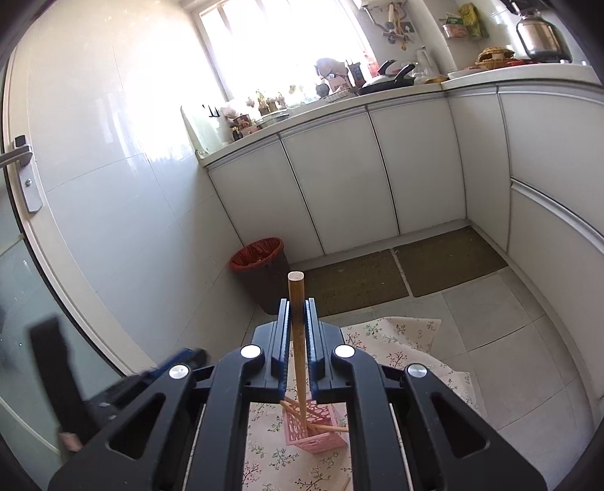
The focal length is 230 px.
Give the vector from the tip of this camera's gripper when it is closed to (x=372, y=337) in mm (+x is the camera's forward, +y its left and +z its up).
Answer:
(333, -161, -155)

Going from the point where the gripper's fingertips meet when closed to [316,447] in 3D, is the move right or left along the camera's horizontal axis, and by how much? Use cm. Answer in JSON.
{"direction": "right", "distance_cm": 2.9}

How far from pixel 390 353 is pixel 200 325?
66.0 cm

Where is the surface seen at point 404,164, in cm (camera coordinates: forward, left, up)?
(92.3, -48.4, 38.5)

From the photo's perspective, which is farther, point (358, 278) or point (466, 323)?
point (358, 278)

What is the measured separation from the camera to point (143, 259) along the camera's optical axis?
60.4 cm

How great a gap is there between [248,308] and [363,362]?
43.89 inches

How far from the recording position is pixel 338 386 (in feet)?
0.219

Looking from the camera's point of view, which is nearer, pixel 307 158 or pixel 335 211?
pixel 307 158

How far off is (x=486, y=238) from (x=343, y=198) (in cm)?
76.7

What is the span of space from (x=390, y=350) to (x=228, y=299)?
76.0cm

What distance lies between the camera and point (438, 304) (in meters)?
0.756

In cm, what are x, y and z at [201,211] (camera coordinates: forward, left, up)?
(95.2, 42.4, 16.5)

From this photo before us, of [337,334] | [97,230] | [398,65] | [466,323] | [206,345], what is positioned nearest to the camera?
[337,334]

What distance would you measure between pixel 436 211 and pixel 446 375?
918 millimetres

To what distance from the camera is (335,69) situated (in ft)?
3.321

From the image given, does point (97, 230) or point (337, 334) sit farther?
point (97, 230)

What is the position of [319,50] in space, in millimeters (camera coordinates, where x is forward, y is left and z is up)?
(1156, -147, 1363)

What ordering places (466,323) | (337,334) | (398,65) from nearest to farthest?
(337,334)
(466,323)
(398,65)

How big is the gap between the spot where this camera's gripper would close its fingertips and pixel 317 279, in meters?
1.090

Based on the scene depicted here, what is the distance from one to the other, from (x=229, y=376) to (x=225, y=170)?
1.109m

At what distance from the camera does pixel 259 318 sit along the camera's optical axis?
1.106 metres

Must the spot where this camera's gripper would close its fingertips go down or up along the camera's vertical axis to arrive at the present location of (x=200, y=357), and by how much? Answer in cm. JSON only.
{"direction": "down", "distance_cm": 6.3}

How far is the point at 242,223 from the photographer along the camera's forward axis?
3.867 feet

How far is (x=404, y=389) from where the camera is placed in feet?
0.201

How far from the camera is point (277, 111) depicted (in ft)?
4.363

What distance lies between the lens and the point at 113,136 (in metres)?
0.518
